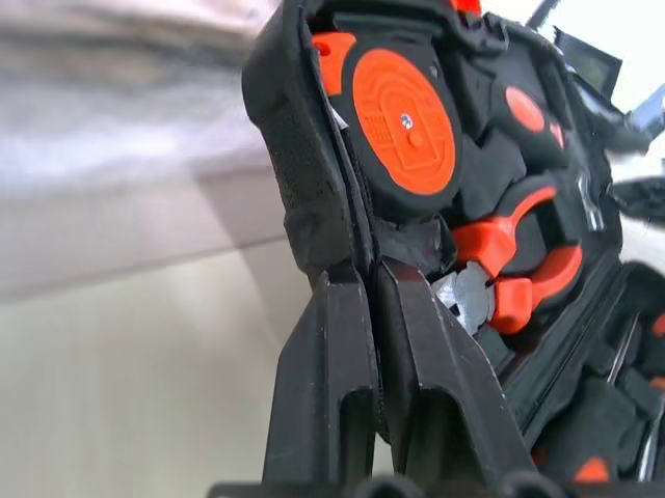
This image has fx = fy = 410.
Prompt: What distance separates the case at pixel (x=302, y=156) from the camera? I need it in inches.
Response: About 4.1 in

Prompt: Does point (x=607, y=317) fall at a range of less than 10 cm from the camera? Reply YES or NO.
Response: NO

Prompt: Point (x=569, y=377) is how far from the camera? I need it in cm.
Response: About 15.7 cm

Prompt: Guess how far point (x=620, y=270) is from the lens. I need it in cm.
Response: About 22.1 cm

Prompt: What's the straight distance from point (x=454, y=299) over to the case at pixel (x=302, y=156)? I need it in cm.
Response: About 6.8 cm

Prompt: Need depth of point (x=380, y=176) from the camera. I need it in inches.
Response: About 4.4 in

